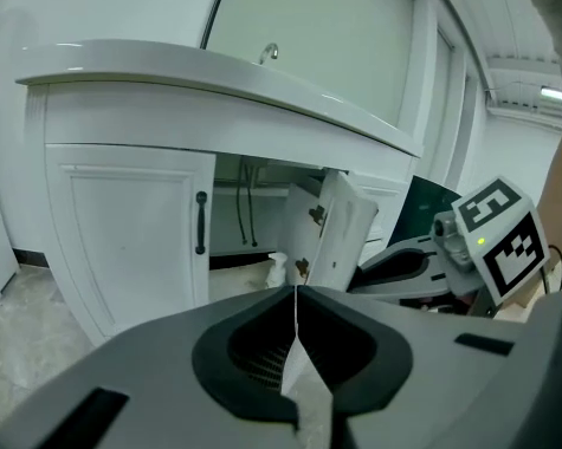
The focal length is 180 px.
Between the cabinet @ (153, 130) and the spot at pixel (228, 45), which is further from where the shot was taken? Of the spot at pixel (228, 45) and the cabinet @ (153, 130), the more remote from the camera is the spot at pixel (228, 45).
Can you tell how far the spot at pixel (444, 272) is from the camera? The estimated depth of the spot at pixel (444, 272) from the camera is 122 mm.
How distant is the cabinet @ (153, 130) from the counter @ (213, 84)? The direct distance between the counter @ (213, 84) and the cabinet @ (153, 130) works out to 111 mm.
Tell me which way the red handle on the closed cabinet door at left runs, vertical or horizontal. The handle is black, and it's vertical.
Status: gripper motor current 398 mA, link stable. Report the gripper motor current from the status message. The gripper motor current is 398 mA.
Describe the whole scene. A white cabinet with a curved countertop and a metal faucet stands against a wall, with one door open to show hoses inside. Grey and black gripper fingers fill the foreground, and another gripper-like device with black-and-white square markers is at the right.
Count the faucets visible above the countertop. One
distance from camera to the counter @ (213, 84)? In this image, the depth of the counter @ (213, 84) is roughly 195 mm.
